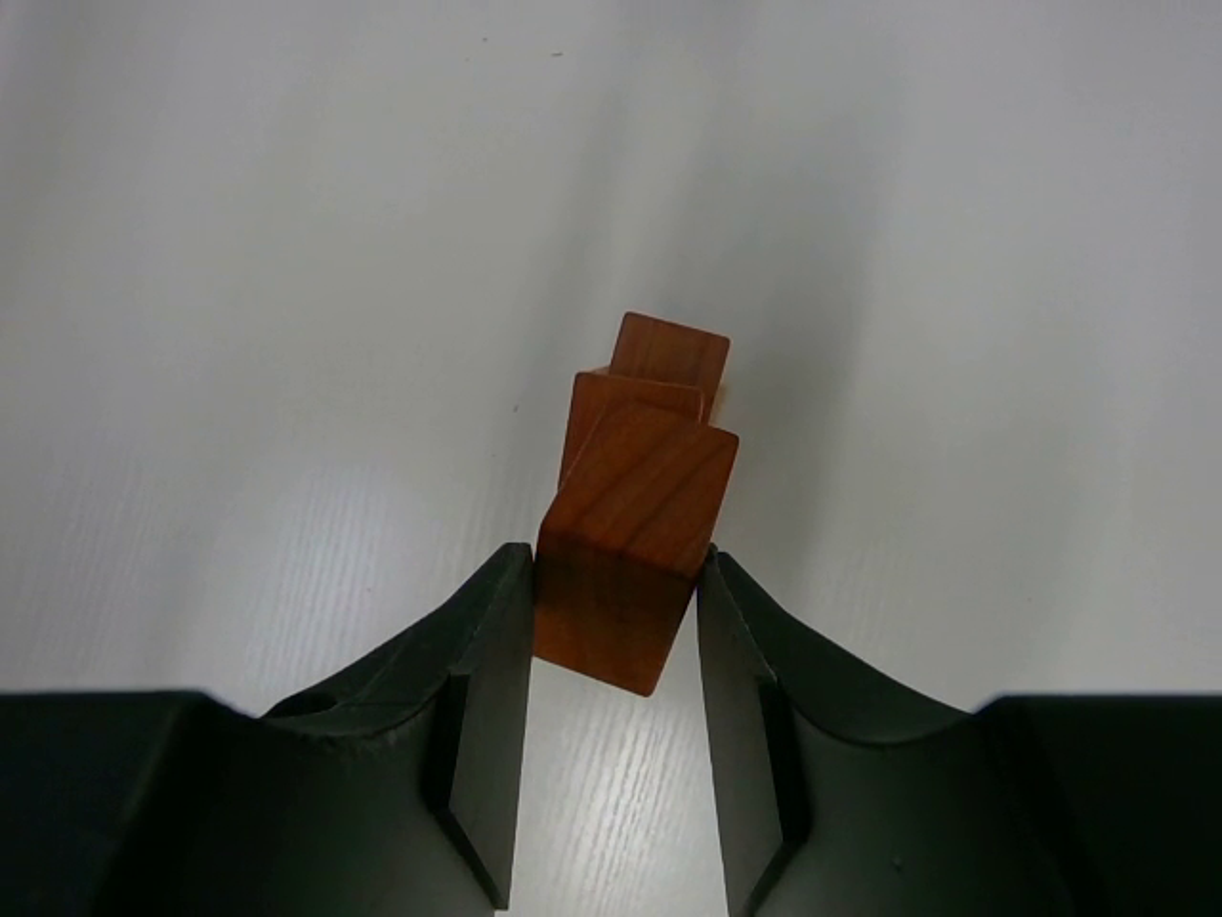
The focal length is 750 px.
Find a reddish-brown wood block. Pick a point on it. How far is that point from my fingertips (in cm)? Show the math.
Where the fingertips would meet: at (610, 577), depth: about 14.9 cm
Reddish-brown wood block: at (663, 352), depth: about 19.9 cm
Forward = object depth - fingertip depth = 19.9 - 14.9 = 5.0 cm
Right of the fingertips: about 1.3 cm
Down from the fingertips: about -5.2 cm
Total distance = sqrt(forward^2 + right^2 + down^2) = sqrt(5.0^2 + 1.3^2 + (-5.2)^2) = 7.3 cm
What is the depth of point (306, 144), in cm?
30.6
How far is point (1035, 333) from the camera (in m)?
0.275
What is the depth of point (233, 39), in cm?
31.2
